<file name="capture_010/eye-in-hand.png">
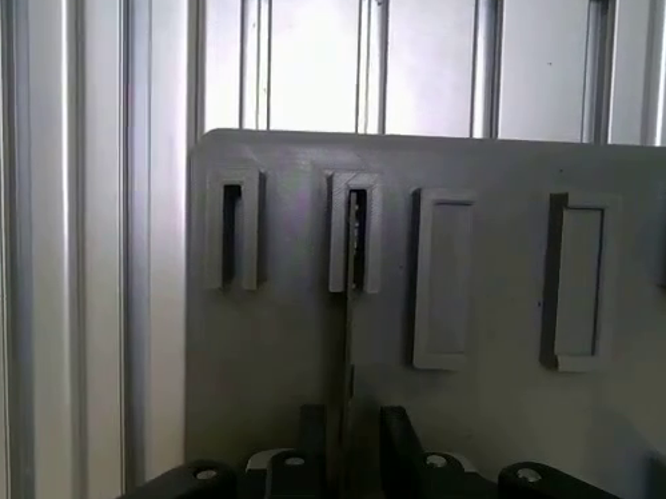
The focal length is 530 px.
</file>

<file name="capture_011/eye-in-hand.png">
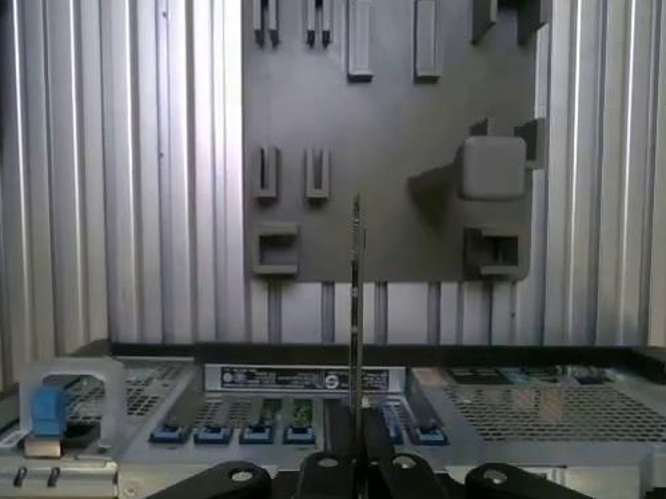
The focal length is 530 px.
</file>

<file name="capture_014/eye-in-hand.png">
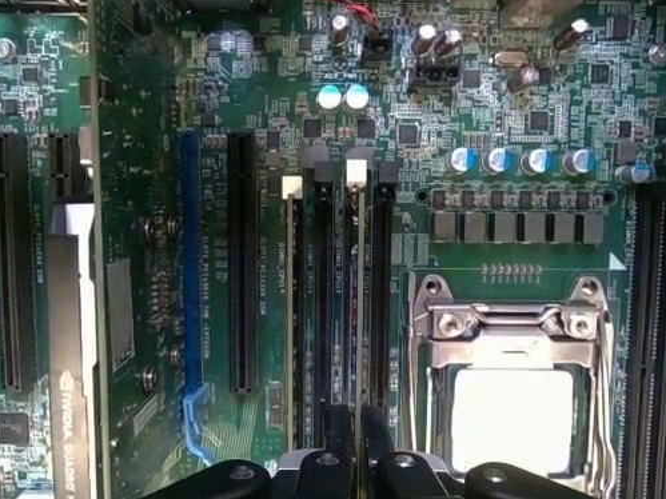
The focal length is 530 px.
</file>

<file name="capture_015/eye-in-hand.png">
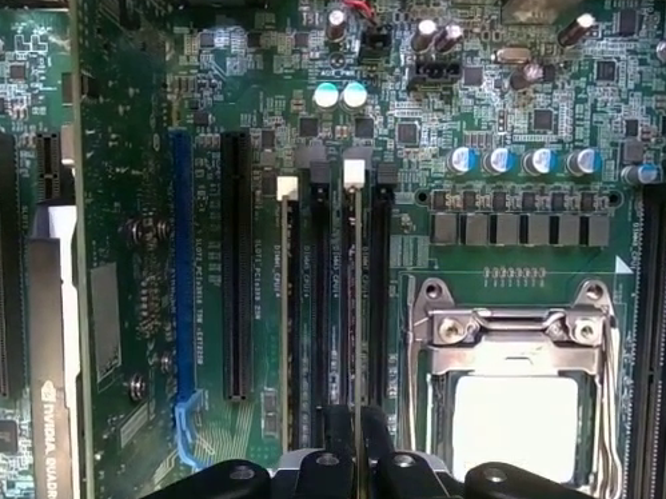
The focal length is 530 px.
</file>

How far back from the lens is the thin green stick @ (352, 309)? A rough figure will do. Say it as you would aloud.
Eighteen centimetres
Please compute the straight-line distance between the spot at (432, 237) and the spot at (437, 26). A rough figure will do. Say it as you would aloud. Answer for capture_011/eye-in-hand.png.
Fifteen centimetres
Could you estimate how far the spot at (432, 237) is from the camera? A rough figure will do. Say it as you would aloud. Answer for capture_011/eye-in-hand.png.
Thirty-eight centimetres
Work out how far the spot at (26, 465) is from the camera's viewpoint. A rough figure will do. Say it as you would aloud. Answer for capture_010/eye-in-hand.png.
Eighteen centimetres
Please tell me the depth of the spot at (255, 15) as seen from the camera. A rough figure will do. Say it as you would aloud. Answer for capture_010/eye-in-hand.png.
Eighteen centimetres
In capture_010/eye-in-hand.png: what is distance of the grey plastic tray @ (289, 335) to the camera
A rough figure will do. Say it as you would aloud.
Eighteen centimetres
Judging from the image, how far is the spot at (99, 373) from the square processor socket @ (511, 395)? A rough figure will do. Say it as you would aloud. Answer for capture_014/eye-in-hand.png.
Fourteen centimetres
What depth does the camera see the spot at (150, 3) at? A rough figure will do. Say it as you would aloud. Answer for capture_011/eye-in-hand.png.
Thirty-seven centimetres
